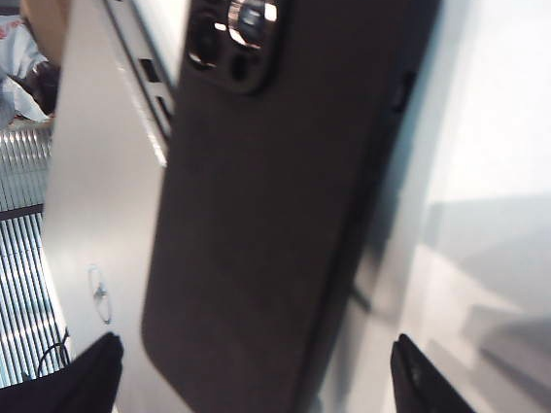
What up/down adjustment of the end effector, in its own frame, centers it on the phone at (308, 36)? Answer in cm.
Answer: up by 5.4 cm
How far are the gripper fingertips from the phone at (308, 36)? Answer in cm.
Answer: 7.5 cm
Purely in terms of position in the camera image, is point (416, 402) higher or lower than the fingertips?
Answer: lower
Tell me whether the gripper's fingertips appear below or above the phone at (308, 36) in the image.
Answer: below
